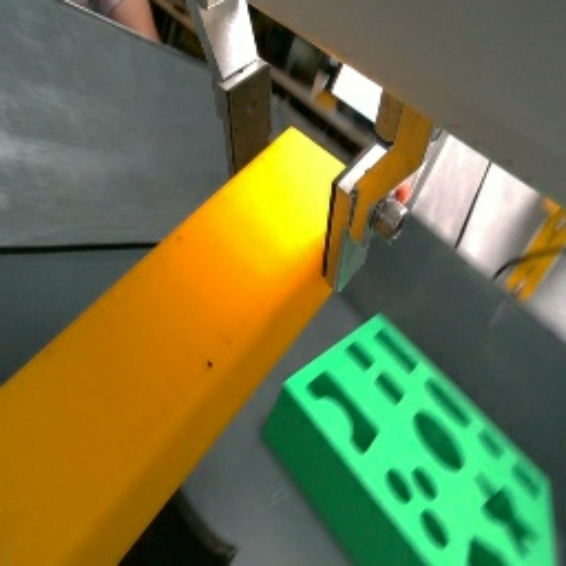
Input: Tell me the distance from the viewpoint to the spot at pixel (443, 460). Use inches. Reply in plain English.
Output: From where the picture was taken, the spot at pixel (443, 460) is about 13.9 in away.
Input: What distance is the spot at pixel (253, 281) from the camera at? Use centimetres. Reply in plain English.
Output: In this image, the depth of the spot at pixel (253, 281) is roughly 11.3 cm.
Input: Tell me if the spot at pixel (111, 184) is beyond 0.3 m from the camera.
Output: Yep
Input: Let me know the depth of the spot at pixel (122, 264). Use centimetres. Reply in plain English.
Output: The spot at pixel (122, 264) has a depth from the camera of 37.6 cm.
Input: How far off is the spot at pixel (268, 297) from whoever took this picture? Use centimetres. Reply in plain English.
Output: The range from the camera to the spot at pixel (268, 297) is 11.0 cm.
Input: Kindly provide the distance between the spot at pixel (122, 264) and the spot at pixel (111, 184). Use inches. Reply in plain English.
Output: Between the spot at pixel (122, 264) and the spot at pixel (111, 184), the distance is 2.8 in.
